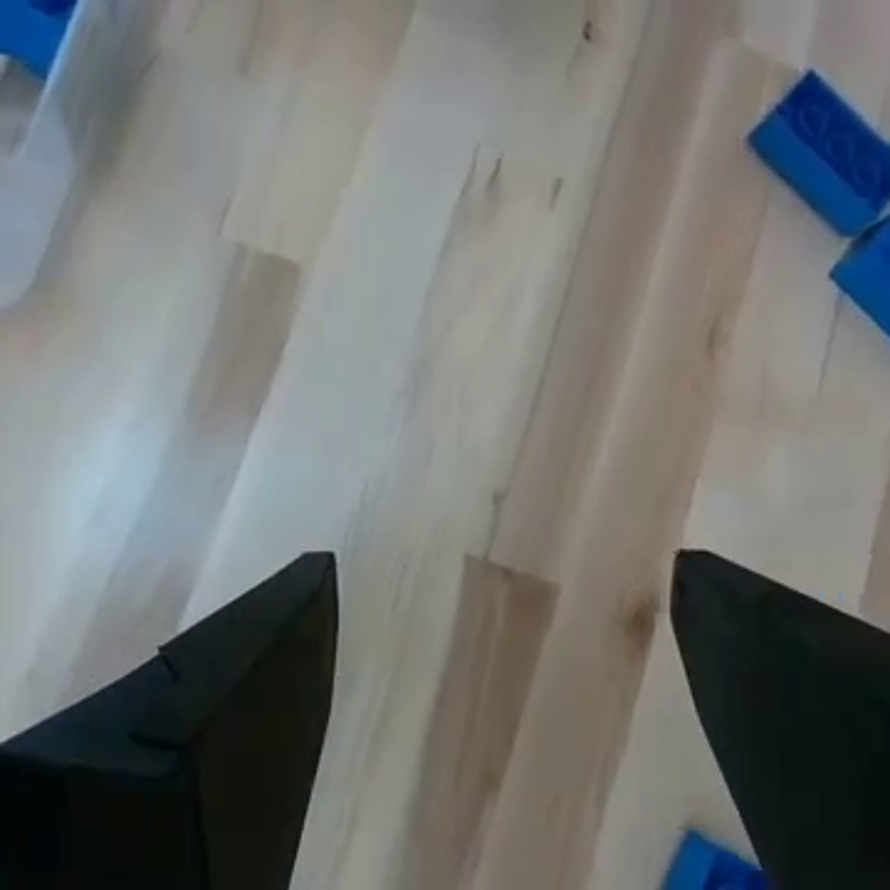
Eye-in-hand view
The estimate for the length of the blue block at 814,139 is 2.6 inches.
